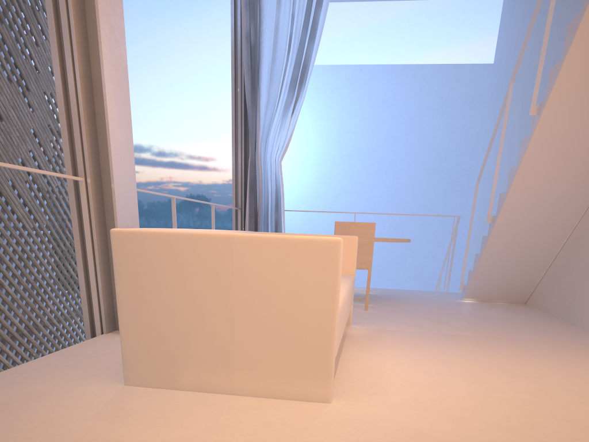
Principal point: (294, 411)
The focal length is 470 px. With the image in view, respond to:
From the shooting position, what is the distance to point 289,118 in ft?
9.82

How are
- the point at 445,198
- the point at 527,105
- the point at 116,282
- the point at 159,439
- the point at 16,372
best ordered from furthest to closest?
1. the point at 445,198
2. the point at 527,105
3. the point at 16,372
4. the point at 116,282
5. the point at 159,439

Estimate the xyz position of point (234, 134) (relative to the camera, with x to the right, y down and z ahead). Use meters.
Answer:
(-0.39, -1.78, 3.03)

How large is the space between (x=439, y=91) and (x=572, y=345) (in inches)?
321

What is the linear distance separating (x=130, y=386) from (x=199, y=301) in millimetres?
272

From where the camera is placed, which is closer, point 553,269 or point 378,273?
point 553,269

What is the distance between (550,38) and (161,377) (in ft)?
10.9

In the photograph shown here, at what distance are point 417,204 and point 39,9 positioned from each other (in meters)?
6.54

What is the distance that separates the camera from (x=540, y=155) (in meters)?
1.90

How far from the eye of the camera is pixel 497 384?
49.1 inches

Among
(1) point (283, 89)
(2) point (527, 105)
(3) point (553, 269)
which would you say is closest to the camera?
(3) point (553, 269)

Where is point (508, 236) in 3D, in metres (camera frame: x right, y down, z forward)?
(1.06, -0.86, 2.35)

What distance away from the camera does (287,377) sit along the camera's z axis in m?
1.05

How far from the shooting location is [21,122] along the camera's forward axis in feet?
11.4

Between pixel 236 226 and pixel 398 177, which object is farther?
pixel 398 177

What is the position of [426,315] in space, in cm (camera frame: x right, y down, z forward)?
(64, -46, 229)

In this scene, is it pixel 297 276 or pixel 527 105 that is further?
pixel 527 105

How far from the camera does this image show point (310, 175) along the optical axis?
8.71 metres

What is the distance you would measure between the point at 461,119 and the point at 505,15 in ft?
14.5

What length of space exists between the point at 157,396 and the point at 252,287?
321 millimetres

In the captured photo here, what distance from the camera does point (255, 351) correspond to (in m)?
1.04

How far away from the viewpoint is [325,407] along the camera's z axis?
1034mm

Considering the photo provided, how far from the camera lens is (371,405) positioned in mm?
1059
